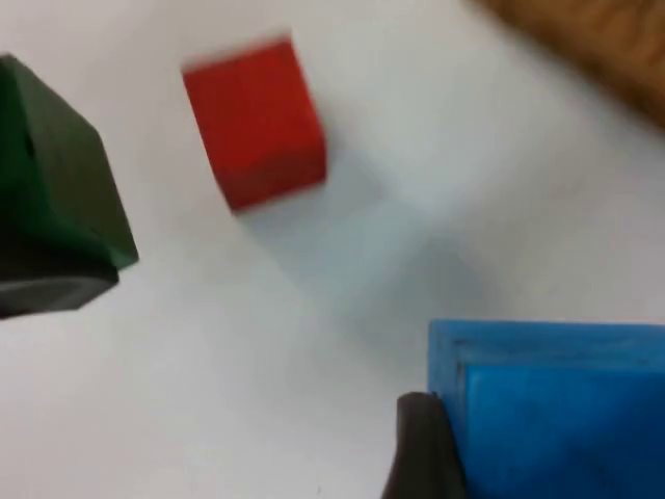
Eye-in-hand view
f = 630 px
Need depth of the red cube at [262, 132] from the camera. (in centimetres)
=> 28.4
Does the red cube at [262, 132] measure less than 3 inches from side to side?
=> Yes.
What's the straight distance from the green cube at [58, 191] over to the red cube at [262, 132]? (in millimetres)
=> 135
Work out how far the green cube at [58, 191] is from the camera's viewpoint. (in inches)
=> 6.4
